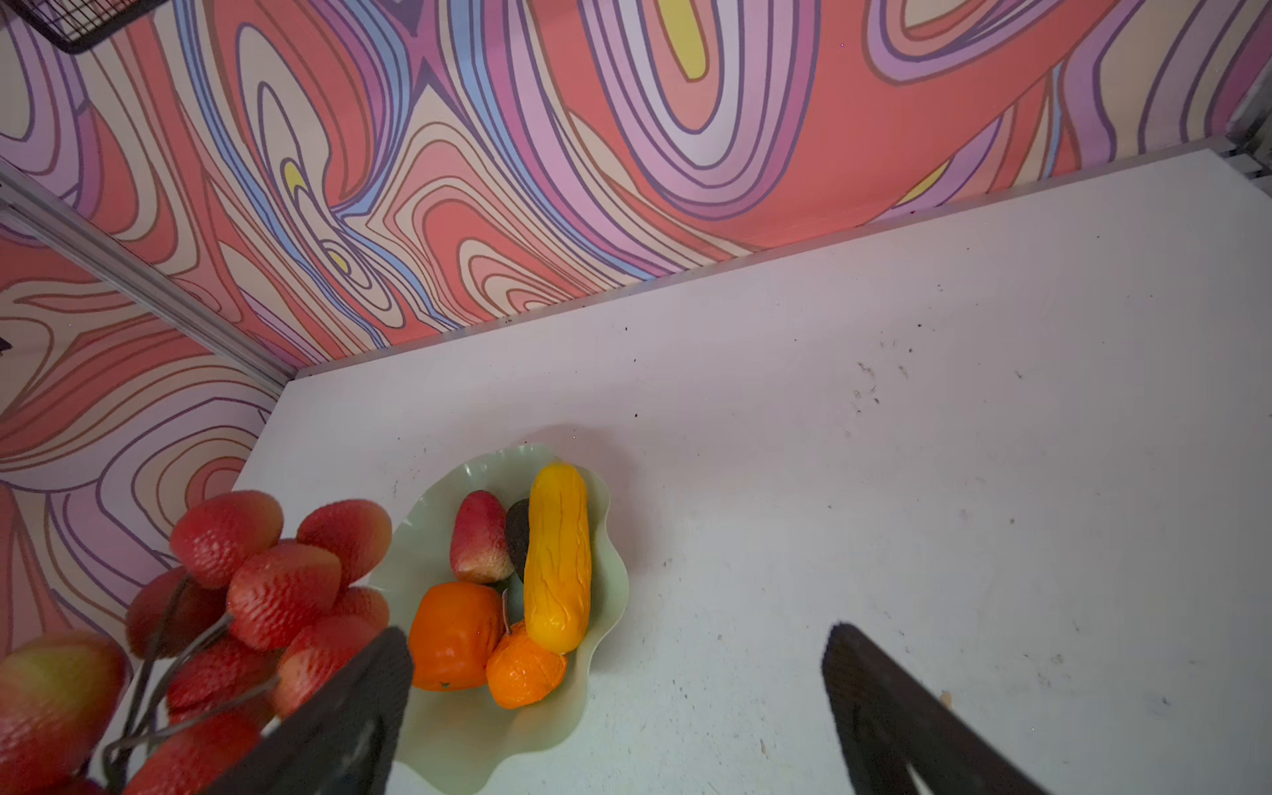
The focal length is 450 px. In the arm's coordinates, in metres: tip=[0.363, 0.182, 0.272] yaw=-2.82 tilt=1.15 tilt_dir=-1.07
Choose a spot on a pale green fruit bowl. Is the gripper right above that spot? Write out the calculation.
Pale green fruit bowl: pixel (461, 733)
Spot straight below the gripper: (754, 721)
Error right in the image ≈ -0.193 m
Error up in the image ≈ -0.003 m
Image right, in the arm's axes = (cos(yaw), sin(yaw)) = (cos(-2.82), sin(-2.82)) = (-0.949, -0.316)
Image up, in the arm's axes = (-sin(yaw), cos(yaw)) = (0.316, -0.949)
Move = error right × image right + error up × image up = -0.193 × (-0.949, -0.316) + (-0.003) × (0.316, -0.949) = (0.182, 0.064) m
Goal = tip + move = (0.363, 0.182) + (0.182, 0.064) = (0.545, 0.246) m
Distance to move = √(0.182² + 0.064²) = 0.193 m
Lined up (within 0.02 m)? 0.193 ≥ 0.02, so no
